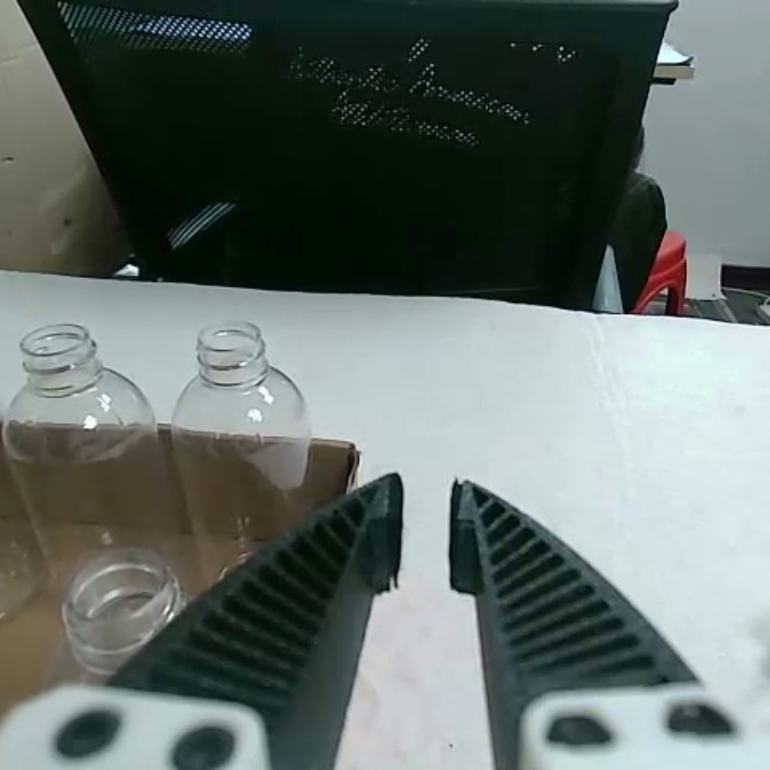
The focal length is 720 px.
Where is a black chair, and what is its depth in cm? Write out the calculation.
Pixel: (350, 129)
Endpoints: (92, 154), (629, 154)
Apparent size = 629 - 92 = 537 px
Actual size ≈ 46.7 cm
Distance = focal length × actual size / apparent size = 720 × 46.7 / 537 = 62.6 cm
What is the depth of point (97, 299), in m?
0.46
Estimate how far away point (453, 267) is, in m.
0.67
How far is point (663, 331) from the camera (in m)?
0.47
